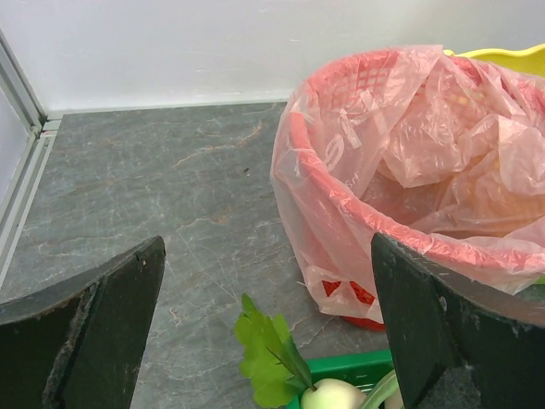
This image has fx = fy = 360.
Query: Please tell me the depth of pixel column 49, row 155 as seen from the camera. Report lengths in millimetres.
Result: around 557 mm
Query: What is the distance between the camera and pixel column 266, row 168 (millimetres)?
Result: around 558 mm
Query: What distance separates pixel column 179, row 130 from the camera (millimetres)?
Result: around 606 mm
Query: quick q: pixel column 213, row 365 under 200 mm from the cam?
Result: no
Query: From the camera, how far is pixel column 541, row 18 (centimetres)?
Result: around 66.2 cm
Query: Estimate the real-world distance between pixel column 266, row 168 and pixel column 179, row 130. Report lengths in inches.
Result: around 6.7 in
